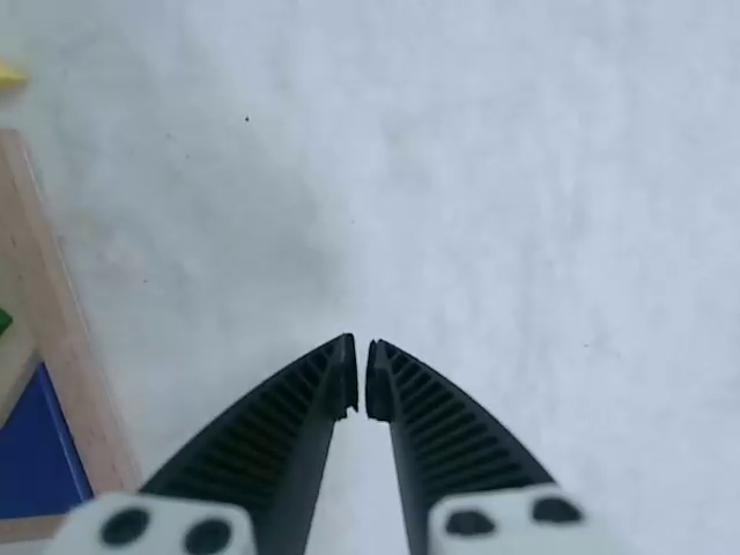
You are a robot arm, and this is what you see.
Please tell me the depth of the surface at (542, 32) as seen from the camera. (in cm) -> 12.6cm from the camera.
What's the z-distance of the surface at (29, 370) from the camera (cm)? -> Approximately 15.1cm.
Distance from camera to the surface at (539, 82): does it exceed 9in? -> No
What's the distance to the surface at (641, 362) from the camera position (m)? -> The surface at (641, 362) sits about 0.150m away.
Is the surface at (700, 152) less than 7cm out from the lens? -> No
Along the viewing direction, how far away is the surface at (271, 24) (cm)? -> Roughly 12.6cm from the viewpoint.
